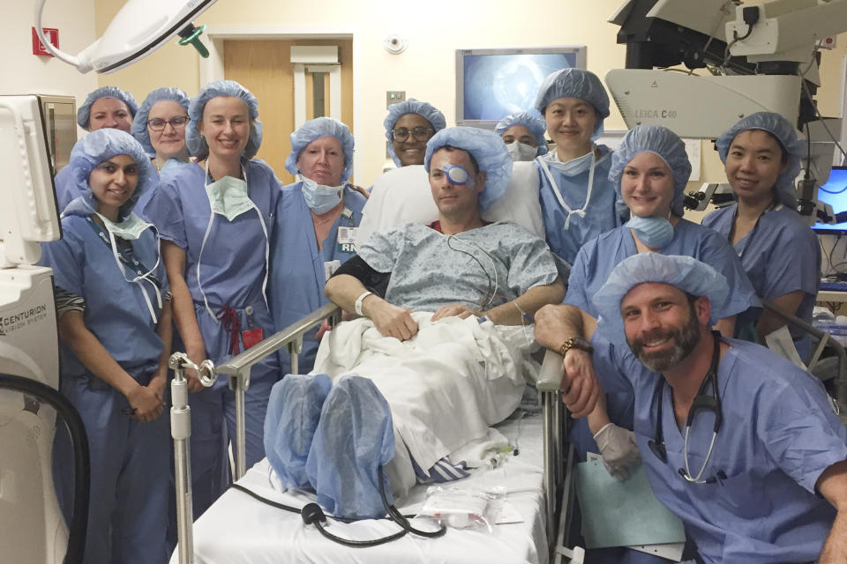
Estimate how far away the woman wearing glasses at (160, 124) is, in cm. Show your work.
Edge pixels: (160, 88), (160, 172)
Real size: about 31.8 cm
Size in the image = 172 - 88 = 84 px
Focal length: about 840 px
Distance from the camera = focal length * real size / size in the image = 840 * 31.8 / 84 = 318.0 cm
